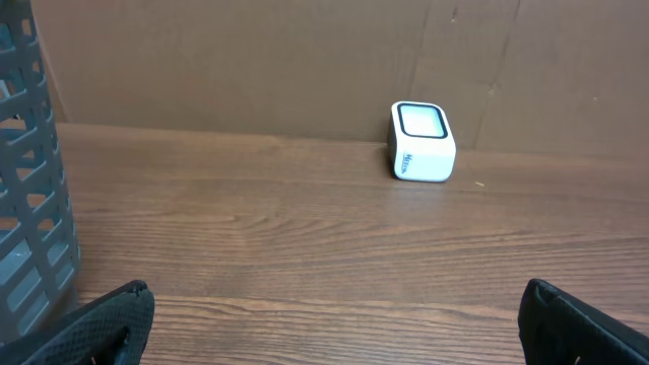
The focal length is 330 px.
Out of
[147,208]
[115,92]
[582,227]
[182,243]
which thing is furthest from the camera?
[115,92]

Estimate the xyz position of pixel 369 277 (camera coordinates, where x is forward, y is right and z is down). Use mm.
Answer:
(330, 45, 95)

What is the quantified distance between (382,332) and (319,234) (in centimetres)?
13.5

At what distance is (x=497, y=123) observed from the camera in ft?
2.014

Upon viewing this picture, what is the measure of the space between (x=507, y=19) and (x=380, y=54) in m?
0.208

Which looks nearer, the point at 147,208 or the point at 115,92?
the point at 147,208

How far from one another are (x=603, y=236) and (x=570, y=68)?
310 mm

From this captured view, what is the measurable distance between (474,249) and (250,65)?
1.494 ft

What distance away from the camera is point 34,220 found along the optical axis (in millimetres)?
202

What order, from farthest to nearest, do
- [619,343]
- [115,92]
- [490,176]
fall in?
1. [115,92]
2. [490,176]
3. [619,343]

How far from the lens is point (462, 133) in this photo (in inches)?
24.62

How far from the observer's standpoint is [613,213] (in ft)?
1.540

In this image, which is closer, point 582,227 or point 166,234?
point 166,234

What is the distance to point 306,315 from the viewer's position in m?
0.286

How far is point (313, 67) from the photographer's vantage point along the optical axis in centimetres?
57.1

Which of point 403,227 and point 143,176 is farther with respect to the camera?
point 143,176

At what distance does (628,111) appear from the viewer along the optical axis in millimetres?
598

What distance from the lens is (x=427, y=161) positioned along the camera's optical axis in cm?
49.2

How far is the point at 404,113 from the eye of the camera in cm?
53.0

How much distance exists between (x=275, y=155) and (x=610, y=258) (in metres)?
0.468

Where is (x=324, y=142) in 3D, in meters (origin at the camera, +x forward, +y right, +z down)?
(0.606, 0.000, -0.073)

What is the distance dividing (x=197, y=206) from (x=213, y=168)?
0.322ft

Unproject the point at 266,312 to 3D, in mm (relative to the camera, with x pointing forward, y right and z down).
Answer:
(285, -50, 113)
